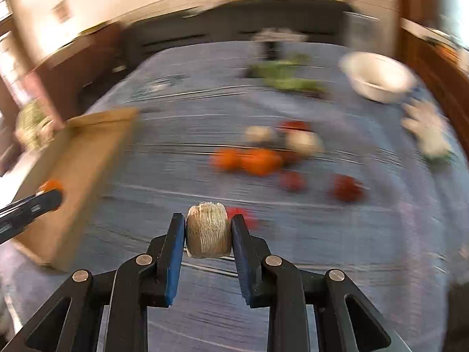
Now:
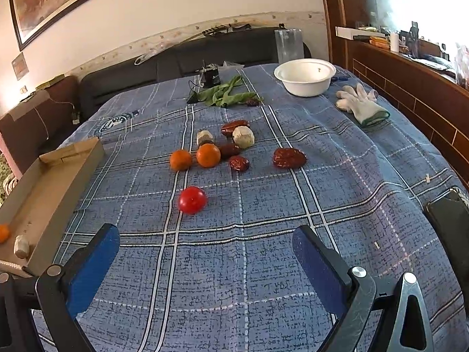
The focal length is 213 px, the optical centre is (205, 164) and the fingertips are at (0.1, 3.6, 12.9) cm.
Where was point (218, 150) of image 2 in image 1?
[271, 157]
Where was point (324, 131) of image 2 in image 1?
[388, 159]
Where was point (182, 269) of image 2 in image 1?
[208, 299]
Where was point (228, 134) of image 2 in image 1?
[282, 133]
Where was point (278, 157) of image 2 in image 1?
[336, 184]
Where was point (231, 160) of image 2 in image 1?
[282, 172]
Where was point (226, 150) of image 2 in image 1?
[279, 157]
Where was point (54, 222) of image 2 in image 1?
[79, 207]
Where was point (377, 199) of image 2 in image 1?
[416, 269]
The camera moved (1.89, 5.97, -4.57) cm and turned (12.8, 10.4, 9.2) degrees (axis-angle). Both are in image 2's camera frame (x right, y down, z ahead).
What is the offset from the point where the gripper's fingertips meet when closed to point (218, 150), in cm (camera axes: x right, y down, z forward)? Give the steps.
In image 1: (271, 157)
Lens distortion: small
Without the rotation = (271, 157) rotated by (-12.8, -10.4, -9.2) degrees = (233, 197)
Parallax in y = 197 - 150 = 47 px
Pixels from centre = 197 - 164 = 33 px
Depth = (focal length * move down - pixels from centre * move ahead) / parallax = (213 * 5.97 - 33 * (-4.57)) / 47 = (1271.61 - (-150.81)) / 47 = 1422.42 / 47 = 30.3 cm
Right of the camera = (x - centre x) * depth / focal length = (218 - 205) * 30.3 / 213 = 1.8 cm
Down from the camera = (y - centre y) * depth / focal length = (150 - 164) * 30.3 / 213 = -2.0 cm
Offset = (right, down, depth) - fingertips = (1.8, -2.0, 30.3) - (0.1, 3.6, 12.9) = (1.7, -5.6, 17.4) cm
Is that point where the fingertips would close? no
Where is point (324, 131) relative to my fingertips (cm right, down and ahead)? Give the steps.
In image 1: (388, 159)
Lens distortion: too large to triangulate
Estimated depth: about 29.3 cm
Right of the camera: about 18.6 cm
Down from the camera: about -5.2 cm
Offset = (right, down, depth) - fingertips = (18.6, -5.2, 29.3) - (0.1, 3.6, 12.9) = (18.5, -8.8, 16.4) cm
Is that point where the fingertips would close? no
